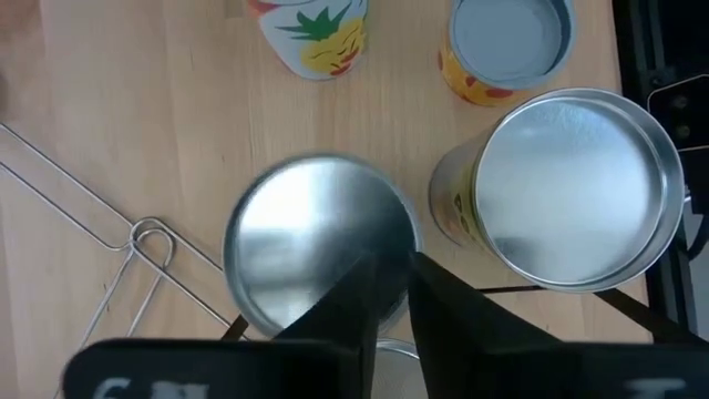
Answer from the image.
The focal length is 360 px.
- If a line-scan sensor read this frame column by column starting from the left edge, which would it capture first, the steel-topped can at column 507, row 42 or the pineapple can at column 314, row 31?
A) the steel-topped can
B) the pineapple can
- B)
- If some code reports x(the steel-topped can at column 507, row 42) > x(the pineapple can at column 314, row 31) for this photo, which way across the image, right or left, does its x-axis run?
A) left
B) right
- B)
